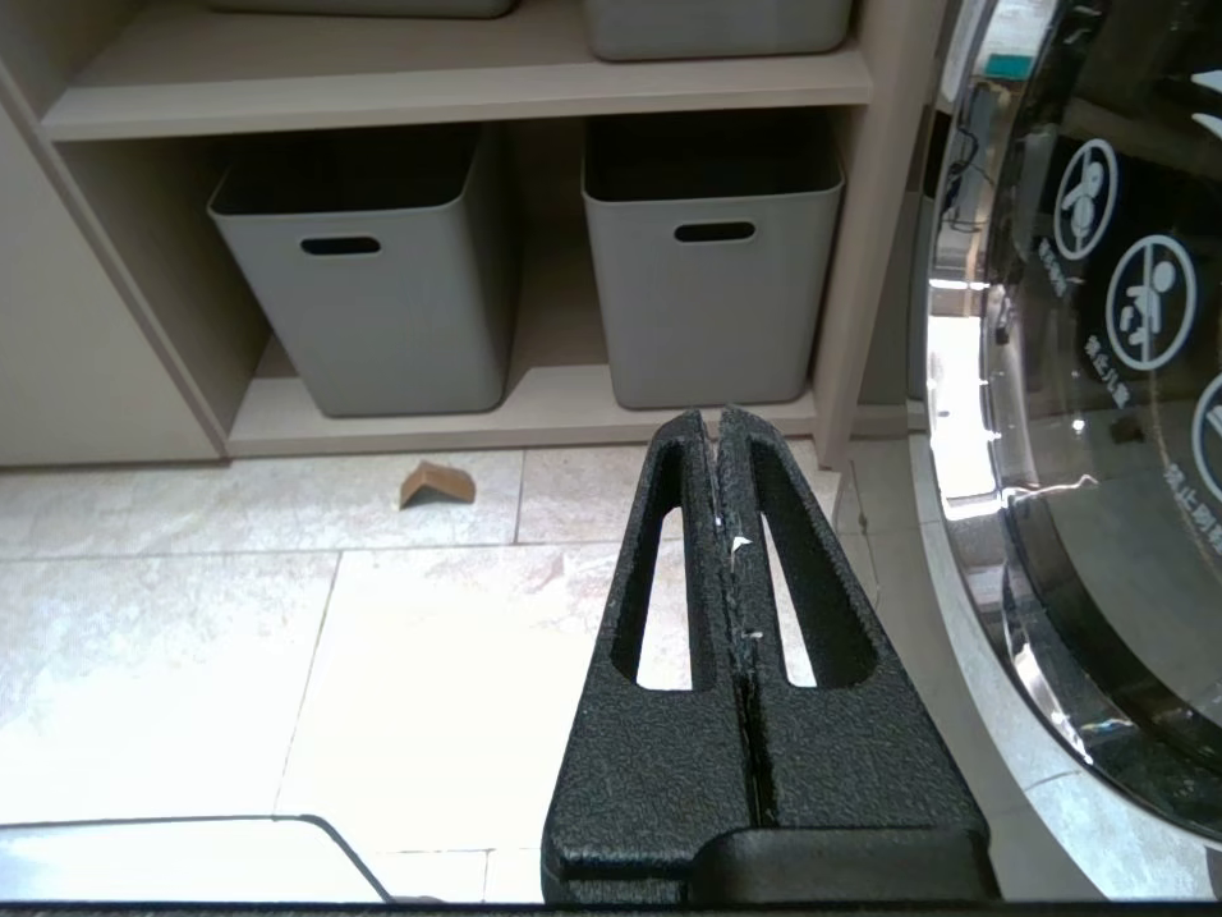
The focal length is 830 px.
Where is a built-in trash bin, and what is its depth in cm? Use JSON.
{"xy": [689, 328], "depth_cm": 90.9}
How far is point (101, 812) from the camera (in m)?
0.759
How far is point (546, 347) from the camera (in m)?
1.093
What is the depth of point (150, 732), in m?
0.808
